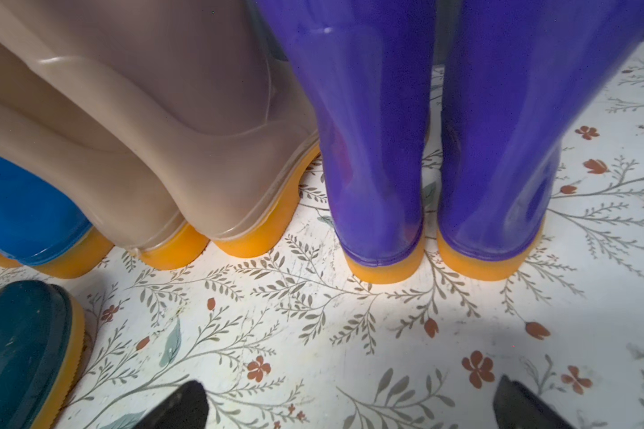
Query: What's the left-right separation from the fingertips to the back-corner beige boot seen at 140,39? Reply in plain English.
Result: I'd say 97 mm to the left.
Query: What's the left-right separation from the fingertips to the back purple boot seen at 551,25? Reply in plain English.
Result: I'd say 52 mm to the right.
Query: How much farther forward along the gripper's axis is the back purple boot seen at 551,25 than the fingertips? Reply in plain English.
Result: 32 mm or so.
Query: how far ahead along the gripper direction is the back-corner beige boot seen at 140,39
Reply in plain English.
Result: Approx. 92 mm.
Query: I'd like to know the vertical offset, gripper frame, from my fingers' line to the back purple boot seen at 551,25. Reply in plain English.
Result: A correction of 97 mm up.
